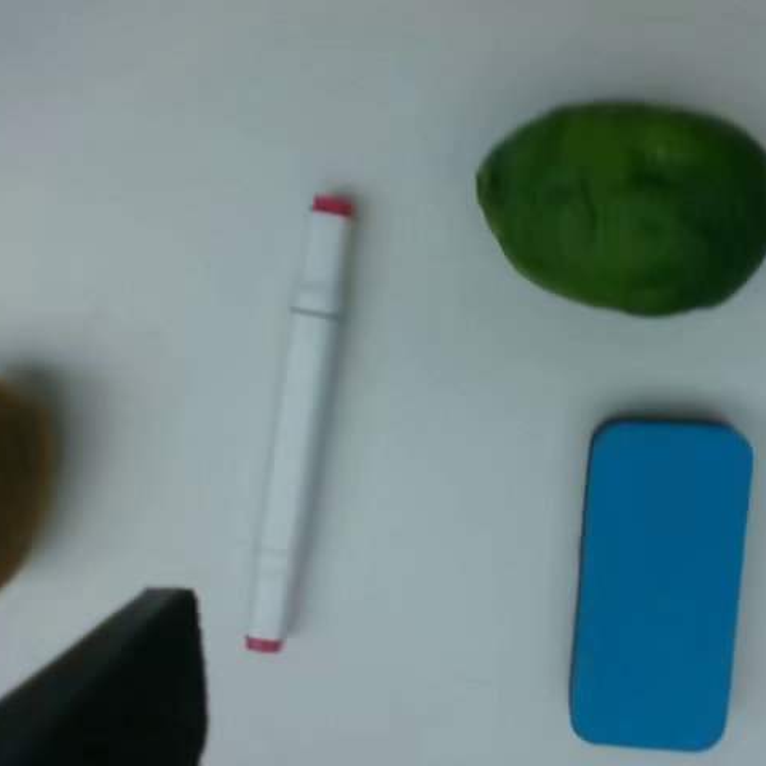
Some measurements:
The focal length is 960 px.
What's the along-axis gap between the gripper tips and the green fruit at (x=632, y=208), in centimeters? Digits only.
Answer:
15.0
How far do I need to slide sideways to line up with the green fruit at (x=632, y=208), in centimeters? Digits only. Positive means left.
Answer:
-3.3
